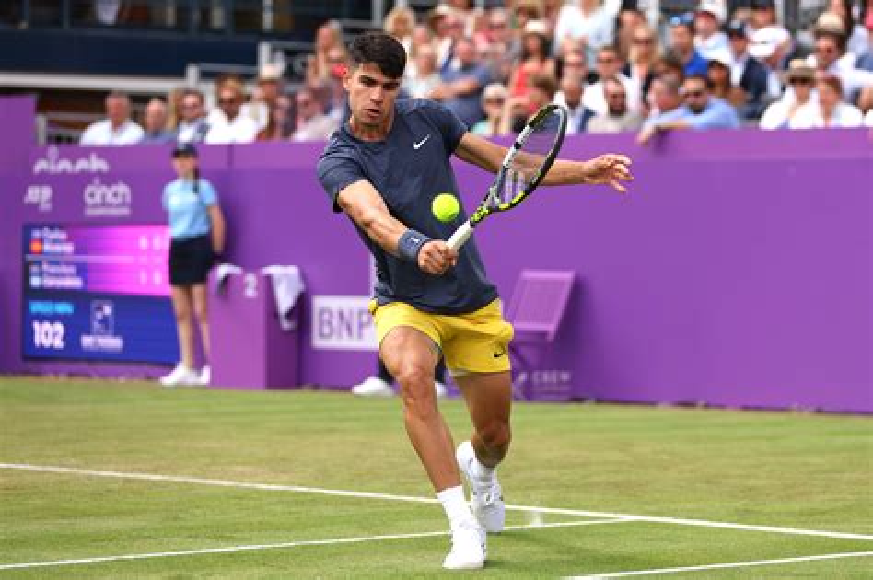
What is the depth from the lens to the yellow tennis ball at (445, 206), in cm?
854.7
